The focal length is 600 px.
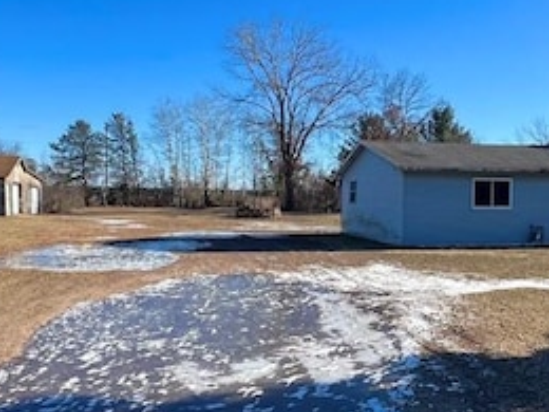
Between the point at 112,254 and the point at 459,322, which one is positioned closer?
the point at 459,322

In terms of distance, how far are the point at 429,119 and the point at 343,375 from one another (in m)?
39.2

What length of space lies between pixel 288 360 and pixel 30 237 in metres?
17.1

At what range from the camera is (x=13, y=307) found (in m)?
9.33

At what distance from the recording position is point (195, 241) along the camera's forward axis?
65.8 ft

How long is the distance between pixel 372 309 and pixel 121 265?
7.36 metres

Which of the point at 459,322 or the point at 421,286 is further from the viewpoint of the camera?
the point at 421,286

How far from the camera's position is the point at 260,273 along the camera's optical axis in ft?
41.0

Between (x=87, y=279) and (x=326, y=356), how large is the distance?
689 centimetres

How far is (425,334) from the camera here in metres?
7.04

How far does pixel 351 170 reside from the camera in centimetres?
2314

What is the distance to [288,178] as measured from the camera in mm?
41632

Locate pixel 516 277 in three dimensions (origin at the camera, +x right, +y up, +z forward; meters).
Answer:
(4.84, -1.44, 11.42)

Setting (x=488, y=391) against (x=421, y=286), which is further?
(x=421, y=286)

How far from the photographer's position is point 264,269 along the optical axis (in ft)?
43.1

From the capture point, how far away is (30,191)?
44.1 m

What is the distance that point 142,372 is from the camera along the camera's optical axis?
601cm

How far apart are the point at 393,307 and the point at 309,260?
19.6 feet

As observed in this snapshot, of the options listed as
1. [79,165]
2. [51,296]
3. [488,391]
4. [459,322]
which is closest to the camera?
[488,391]

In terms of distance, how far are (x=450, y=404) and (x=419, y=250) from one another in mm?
12580

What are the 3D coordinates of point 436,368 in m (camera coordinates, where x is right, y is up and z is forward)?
(1.61, -1.62, 5.71)

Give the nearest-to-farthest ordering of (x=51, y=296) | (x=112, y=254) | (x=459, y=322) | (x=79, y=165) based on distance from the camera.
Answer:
1. (x=459, y=322)
2. (x=51, y=296)
3. (x=112, y=254)
4. (x=79, y=165)

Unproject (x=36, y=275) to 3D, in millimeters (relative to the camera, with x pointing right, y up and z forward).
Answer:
(-4643, -1431, 12496)
